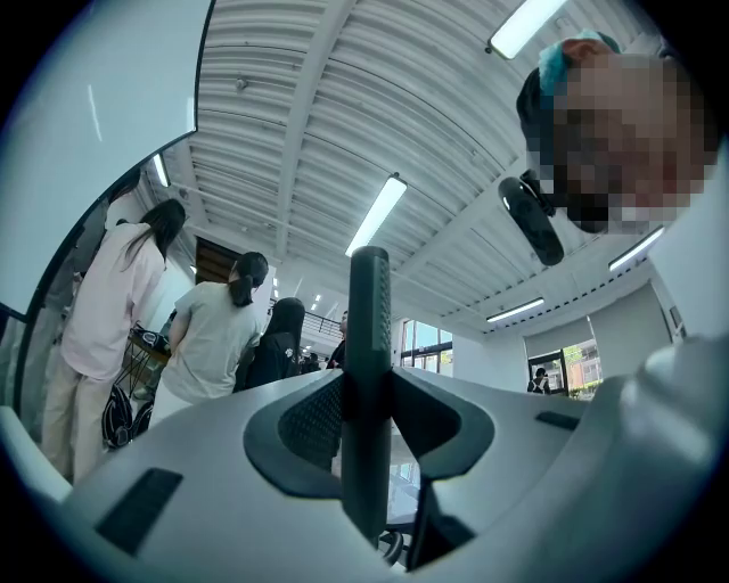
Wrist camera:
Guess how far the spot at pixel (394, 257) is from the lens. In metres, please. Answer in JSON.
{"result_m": 2.452}
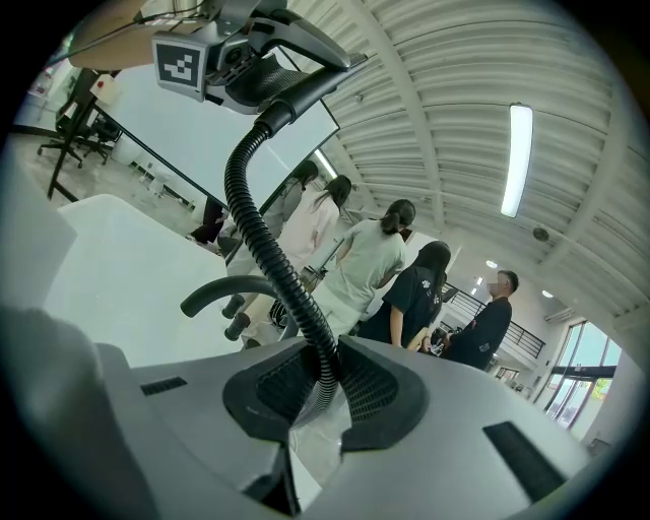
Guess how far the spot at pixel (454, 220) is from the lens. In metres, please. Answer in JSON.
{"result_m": 2.109}
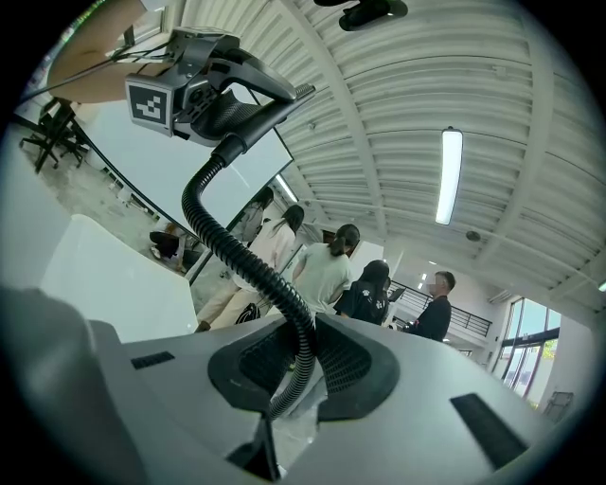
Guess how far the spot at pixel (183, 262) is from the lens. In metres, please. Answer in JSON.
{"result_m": 1.740}
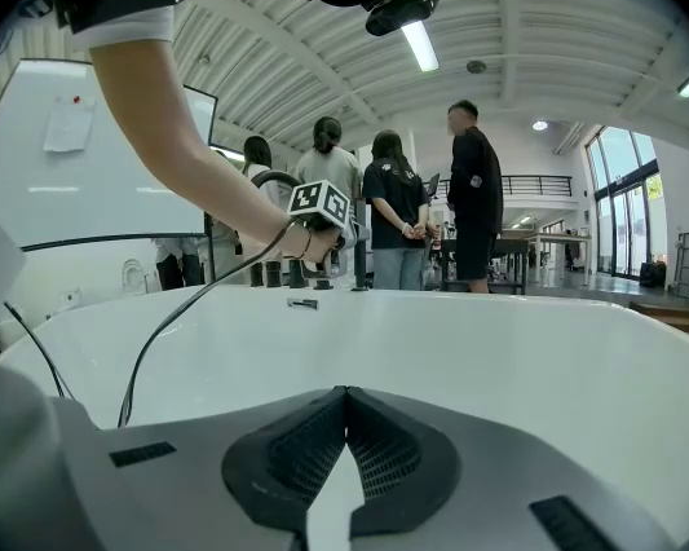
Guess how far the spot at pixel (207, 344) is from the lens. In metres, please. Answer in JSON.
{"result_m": 0.706}
